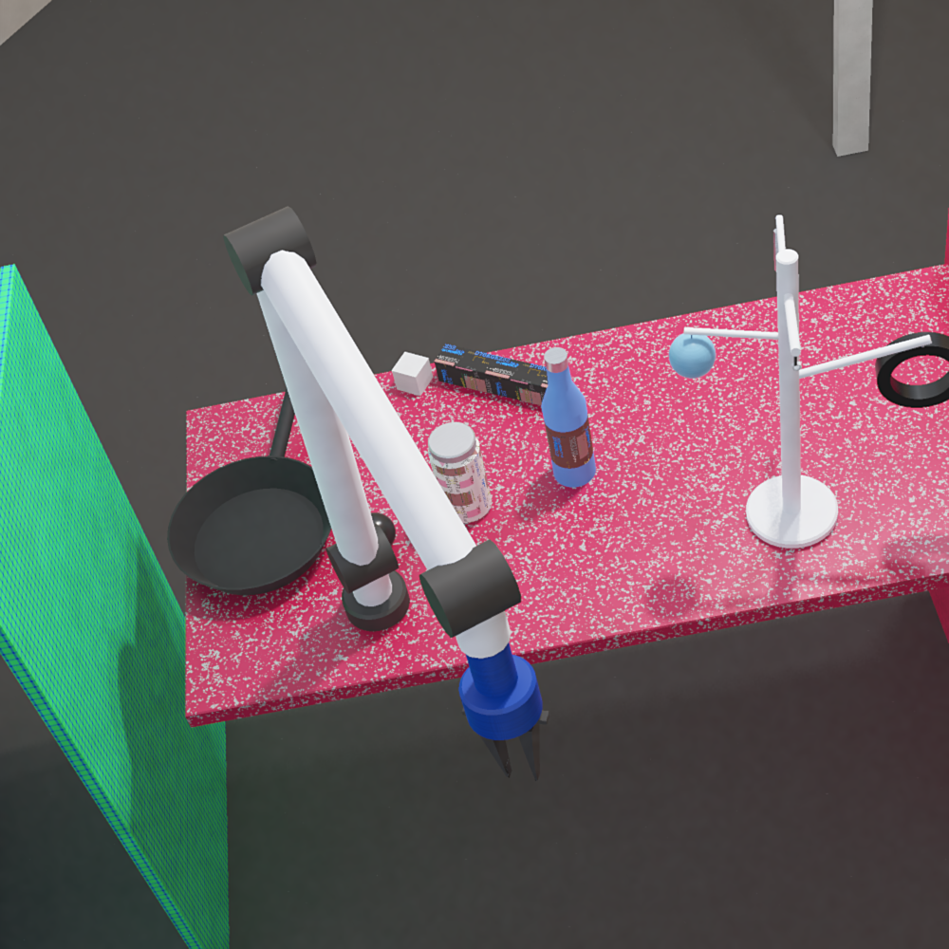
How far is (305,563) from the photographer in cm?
225.4

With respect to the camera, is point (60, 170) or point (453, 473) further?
point (60, 170)

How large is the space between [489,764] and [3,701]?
97.2cm

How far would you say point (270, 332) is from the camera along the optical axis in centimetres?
178.9

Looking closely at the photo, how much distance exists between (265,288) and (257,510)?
74.8cm

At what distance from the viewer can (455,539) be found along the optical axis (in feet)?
5.07

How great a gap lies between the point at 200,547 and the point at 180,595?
0.99 meters

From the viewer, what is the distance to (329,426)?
6.262 feet

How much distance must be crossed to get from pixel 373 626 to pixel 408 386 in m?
0.44

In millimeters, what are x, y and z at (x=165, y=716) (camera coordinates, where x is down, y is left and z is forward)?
(387, 494, 2672)

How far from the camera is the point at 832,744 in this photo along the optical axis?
2878mm

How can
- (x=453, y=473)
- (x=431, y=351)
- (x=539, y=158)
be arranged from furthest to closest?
(x=539, y=158)
(x=431, y=351)
(x=453, y=473)

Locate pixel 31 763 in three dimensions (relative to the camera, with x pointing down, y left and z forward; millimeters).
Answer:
(539, 825, 3111)

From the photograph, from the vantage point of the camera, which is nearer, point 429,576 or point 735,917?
point 429,576

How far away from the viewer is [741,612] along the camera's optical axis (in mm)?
2148

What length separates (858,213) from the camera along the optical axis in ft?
12.28

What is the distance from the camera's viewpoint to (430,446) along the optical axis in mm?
2228
